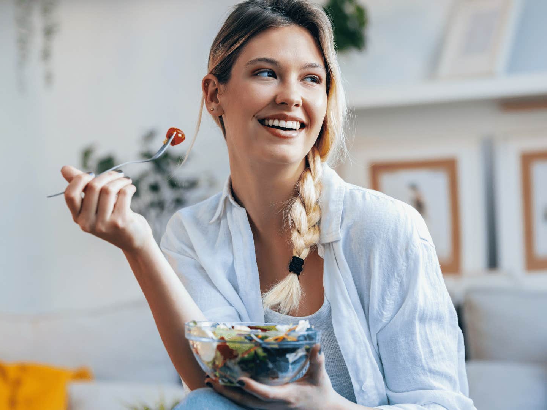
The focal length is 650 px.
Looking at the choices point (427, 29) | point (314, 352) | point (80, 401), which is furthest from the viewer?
point (427, 29)

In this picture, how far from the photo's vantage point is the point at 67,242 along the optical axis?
3.42 metres

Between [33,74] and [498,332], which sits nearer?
[498,332]

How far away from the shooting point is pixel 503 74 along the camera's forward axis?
2.70 metres

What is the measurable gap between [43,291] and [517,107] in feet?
8.30

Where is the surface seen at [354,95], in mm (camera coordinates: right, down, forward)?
(355, -480, 2843)

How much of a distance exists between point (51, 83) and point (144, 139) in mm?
726

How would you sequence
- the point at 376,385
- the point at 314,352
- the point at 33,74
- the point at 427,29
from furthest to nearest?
the point at 33,74, the point at 427,29, the point at 376,385, the point at 314,352

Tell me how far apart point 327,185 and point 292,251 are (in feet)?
0.49

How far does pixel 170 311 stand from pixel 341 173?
2.04 m

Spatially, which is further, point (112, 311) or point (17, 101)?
point (17, 101)

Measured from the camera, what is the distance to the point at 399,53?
9.61 feet

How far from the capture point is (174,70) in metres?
3.32

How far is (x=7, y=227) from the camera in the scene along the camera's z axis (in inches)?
136

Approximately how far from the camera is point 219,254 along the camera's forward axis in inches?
50.8

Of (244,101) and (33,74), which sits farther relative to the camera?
(33,74)

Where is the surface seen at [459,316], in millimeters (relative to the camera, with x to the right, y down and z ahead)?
(697, 417, 2422)

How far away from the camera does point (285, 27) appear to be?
1.21 metres

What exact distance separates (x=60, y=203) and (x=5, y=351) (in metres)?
1.33

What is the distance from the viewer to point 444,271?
111 inches

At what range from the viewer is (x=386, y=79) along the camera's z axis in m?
2.94

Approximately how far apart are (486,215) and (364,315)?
6.00 ft

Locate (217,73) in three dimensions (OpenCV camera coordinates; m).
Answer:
(-0.11, -0.26, 1.27)
